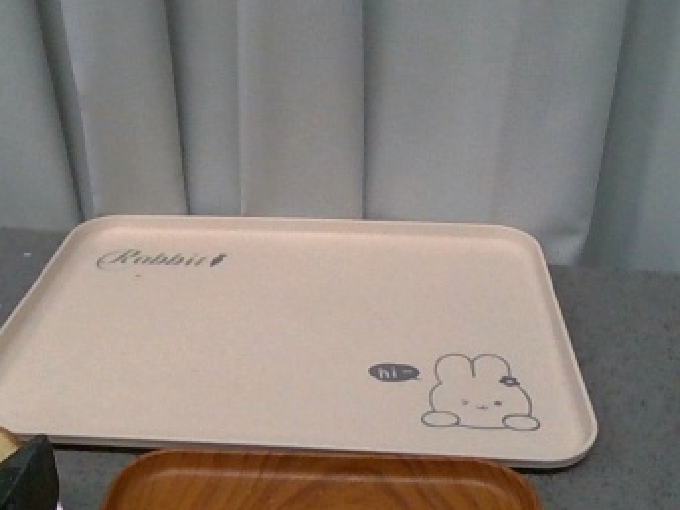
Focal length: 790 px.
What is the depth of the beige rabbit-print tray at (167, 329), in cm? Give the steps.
Actual size ≈ 38.3 cm
Edge pixels: (6, 321), (571, 350)
Apparent size = √((571 - 6)² + (350 - 321)²) = 566 px
Distance = focal length · actual size / apparent size = 790 · 38.3 / 566 = 53.5 cm
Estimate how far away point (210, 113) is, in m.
0.62
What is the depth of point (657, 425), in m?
0.46
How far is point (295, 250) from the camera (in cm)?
63.5
